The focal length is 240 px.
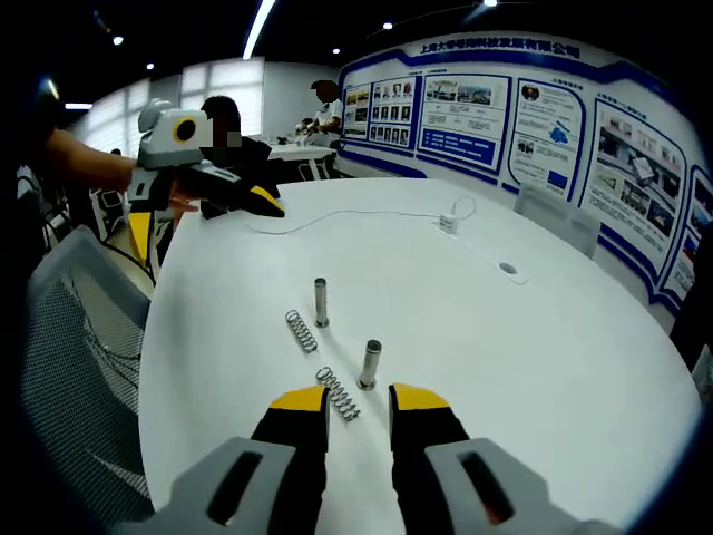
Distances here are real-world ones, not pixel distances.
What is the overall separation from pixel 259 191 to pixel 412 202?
536 mm

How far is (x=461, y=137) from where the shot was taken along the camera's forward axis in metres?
1.985

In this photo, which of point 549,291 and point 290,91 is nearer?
point 549,291

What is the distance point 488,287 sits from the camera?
33.8cm

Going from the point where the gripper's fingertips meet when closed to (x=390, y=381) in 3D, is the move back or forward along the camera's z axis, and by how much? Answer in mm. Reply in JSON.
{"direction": "forward", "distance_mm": 72}

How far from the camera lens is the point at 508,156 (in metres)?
1.625

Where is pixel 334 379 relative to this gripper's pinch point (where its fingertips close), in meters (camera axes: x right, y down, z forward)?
(-0.026, 0.028, 0.064)

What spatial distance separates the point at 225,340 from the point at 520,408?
314 mm

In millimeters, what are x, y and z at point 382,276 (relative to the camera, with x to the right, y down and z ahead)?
(31, 1, 336)

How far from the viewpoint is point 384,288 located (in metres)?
0.314

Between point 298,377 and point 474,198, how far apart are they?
94.4 centimetres

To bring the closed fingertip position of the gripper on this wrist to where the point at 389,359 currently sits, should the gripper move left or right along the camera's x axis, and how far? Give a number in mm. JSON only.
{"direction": "right", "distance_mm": 24}

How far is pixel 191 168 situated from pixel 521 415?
1.389ft

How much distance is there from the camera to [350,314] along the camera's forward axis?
0.874 feet

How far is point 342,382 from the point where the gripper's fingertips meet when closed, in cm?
7.8

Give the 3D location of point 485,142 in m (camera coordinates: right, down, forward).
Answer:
(1.208, -1.301, 1.777)

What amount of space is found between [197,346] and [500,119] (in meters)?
2.494

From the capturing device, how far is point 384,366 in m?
0.212

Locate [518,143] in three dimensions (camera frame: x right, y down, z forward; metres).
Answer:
(1.394, -1.174, 1.479)

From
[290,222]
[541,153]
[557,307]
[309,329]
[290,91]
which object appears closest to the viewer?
[309,329]

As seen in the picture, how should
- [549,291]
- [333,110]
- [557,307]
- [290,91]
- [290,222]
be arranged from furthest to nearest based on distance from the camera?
[290,91] → [333,110] → [290,222] → [549,291] → [557,307]

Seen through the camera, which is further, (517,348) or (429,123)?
(429,123)

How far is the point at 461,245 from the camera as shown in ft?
1.488

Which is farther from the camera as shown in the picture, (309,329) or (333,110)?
(333,110)

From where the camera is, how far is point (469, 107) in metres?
1.740

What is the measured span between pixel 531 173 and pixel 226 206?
2211 mm

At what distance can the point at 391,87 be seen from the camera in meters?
2.524
